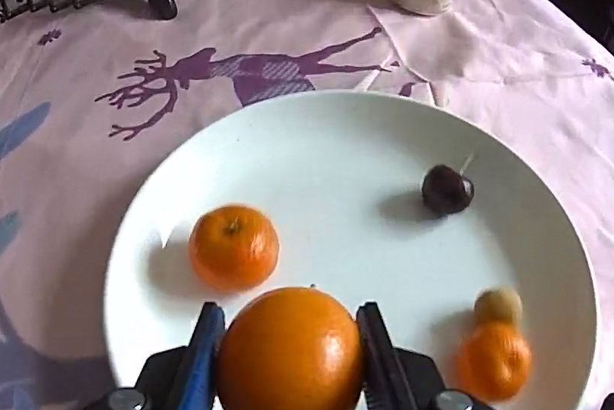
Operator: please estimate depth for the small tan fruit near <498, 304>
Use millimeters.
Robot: 209 mm.
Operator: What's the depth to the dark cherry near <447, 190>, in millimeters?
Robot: 255 mm.
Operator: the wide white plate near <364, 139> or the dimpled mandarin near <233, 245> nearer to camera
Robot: The dimpled mandarin.
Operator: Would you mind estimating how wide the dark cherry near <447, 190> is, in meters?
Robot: 0.031 m.
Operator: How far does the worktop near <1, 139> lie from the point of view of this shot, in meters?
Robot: 0.316 m.
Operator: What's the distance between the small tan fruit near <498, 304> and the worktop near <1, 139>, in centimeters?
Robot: 36.0 cm.
